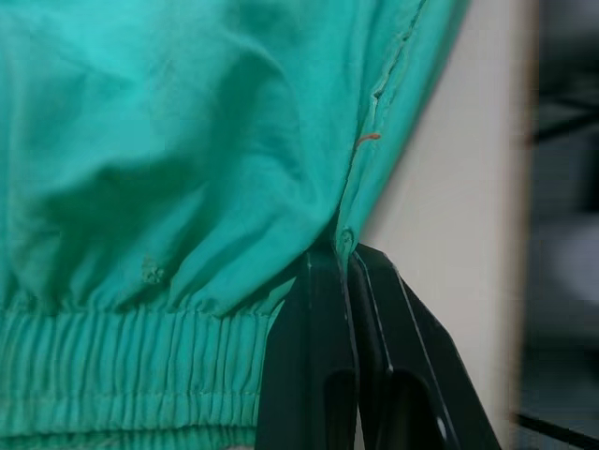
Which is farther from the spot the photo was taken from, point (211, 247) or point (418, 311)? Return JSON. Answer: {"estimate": "point (211, 247)"}
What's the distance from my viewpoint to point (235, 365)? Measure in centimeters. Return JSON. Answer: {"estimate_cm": 8.6}
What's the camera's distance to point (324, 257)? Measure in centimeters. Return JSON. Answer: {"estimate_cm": 7.9}
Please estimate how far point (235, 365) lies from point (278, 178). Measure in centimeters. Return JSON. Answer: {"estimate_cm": 4.7}
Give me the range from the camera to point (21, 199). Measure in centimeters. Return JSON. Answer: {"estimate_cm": 8.0}
